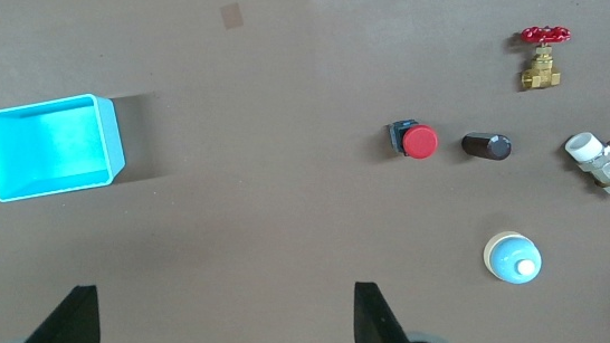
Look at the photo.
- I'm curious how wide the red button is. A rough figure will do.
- approximately 38 millimetres
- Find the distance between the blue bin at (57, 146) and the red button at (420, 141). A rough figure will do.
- approximately 458 millimetres
